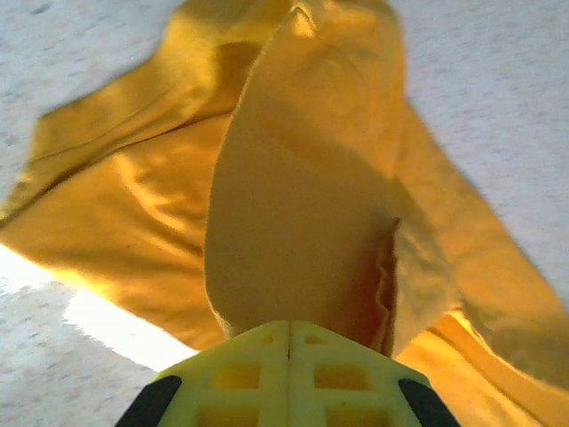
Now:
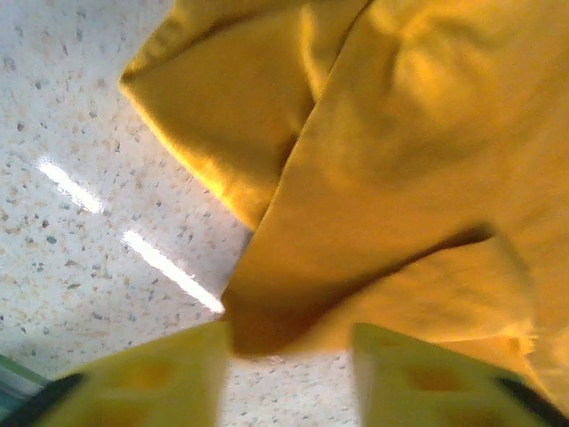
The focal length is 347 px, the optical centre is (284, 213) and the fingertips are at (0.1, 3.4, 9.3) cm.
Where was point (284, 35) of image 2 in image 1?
[109, 174]
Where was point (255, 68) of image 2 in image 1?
[94, 200]
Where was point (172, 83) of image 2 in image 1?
[31, 224]
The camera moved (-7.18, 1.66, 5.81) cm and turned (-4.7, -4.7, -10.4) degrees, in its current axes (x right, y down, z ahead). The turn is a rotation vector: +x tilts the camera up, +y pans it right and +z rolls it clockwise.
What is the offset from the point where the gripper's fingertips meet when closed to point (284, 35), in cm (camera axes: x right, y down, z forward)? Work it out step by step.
Same point in image 1: (109, 174)
Lens distortion: small
Corrected for the turn = (109, 174) rotated by (4.7, 4.7, 10.4) degrees = (153, 119)
Shift in x = 153 − 284 = -131 px
Pixels from centre = 153 − 284 = -131 px
Depth = (focal length × move right − pixels from centre × move ahead) / shift = (347 × (-7.18) − (-131) × 5.81) / (-131) = (-2491.46 − (-761.11)) / (-131) = -1730.35 / (-131) = 13.2 cm
Right of the camera = (x − centre x) × depth / focal length = (284 − 284) × 13.2 / 347 = 0.0 cm
Down from the camera = (y − centre y) × depth / focal length = (35 − 213) × 13.2 / 347 = -6.8 cm
Offset = (right, down, depth) − fingertips = (0.0, -6.8, 13.2) − (0.1, 3.4, 9.3) = (-0.1, -10.2, 3.9) cm
Between the fingers? no
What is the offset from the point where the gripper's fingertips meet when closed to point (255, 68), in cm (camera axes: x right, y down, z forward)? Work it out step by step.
Same point in image 1: (94, 200)
Lens distortion: small
Corrected for the turn = (94, 200) rotated by (4.7, 4.7, 10.4) degrees = (135, 142)
Shift in x = 135 − 255 = -120 px
Pixels from centre = 135 − 284 = -149 px
Depth = (focal length × move right − pixels from centre × move ahead) / shift = (347 × (-7.18) − (-149) × 5.81) / (-120) = (-2491.46 − (-865.69)) / (-120) = -1625.77 / (-120) = 13.5 cm
Right of the camera = (x − centre x) × depth / focal length = (255 − 284) × 13.5 / 347 = -1.1 cm
Down from the camera = (y − centre y) × depth / focal length = (68 − 213) × 13.5 / 347 = -5.6 cm
Offset = (right, down, depth) − fingertips = (-1.1, -5.6, 13.5) − (0.1, 3.4, 9.3) = (-1.2, -9.0, 4.2) cm
Between the fingers? no
